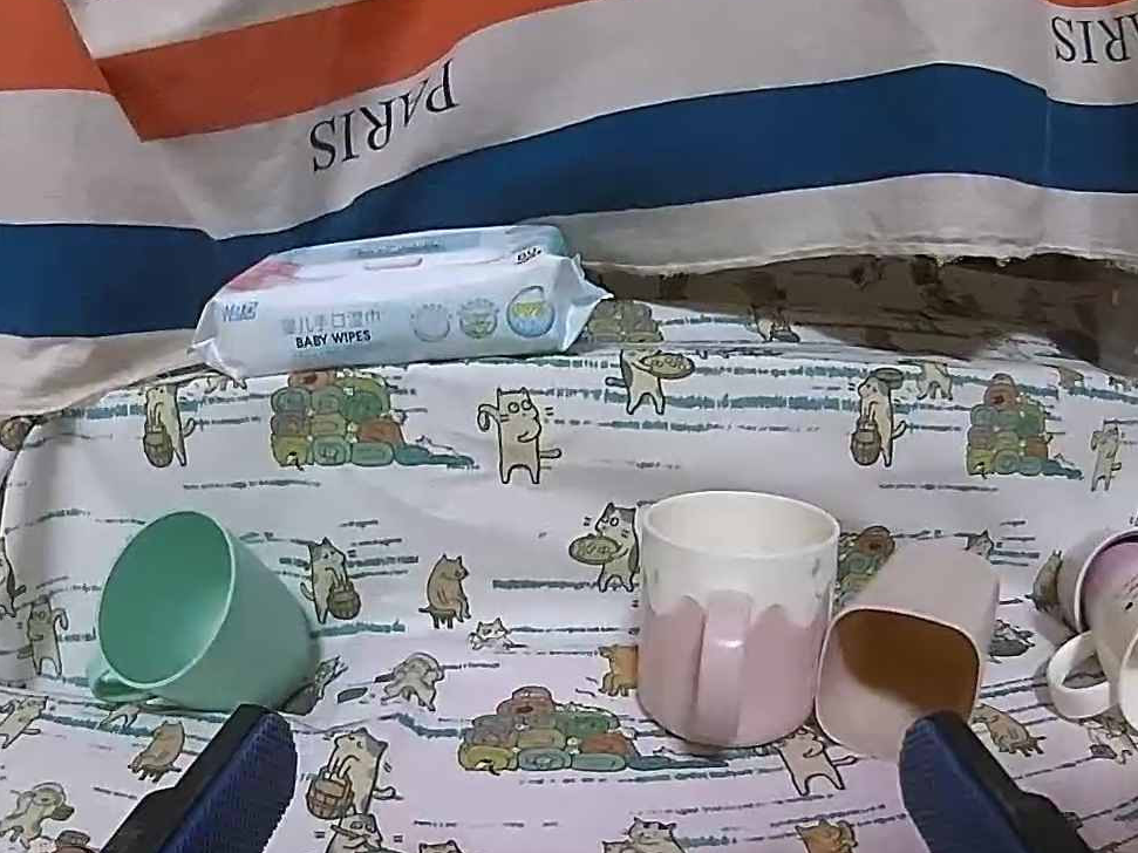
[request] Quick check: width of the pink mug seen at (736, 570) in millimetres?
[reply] 75mm
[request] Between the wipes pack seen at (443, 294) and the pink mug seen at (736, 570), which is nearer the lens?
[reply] The pink mug
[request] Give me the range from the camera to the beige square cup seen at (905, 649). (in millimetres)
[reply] 296mm
